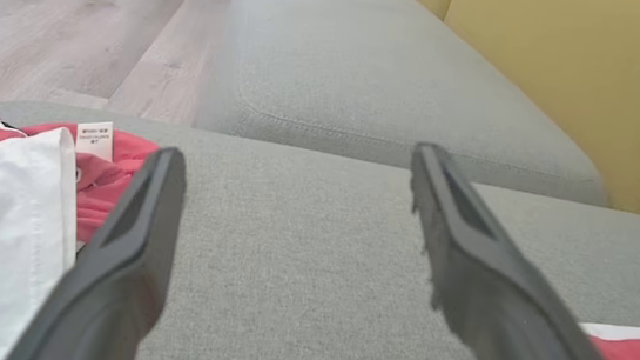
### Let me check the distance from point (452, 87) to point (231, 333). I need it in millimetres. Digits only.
630

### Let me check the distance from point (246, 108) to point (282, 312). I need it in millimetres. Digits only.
387

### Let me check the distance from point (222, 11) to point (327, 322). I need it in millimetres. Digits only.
1909

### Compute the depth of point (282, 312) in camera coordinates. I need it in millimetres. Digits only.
361

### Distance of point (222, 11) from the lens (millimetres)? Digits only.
2091

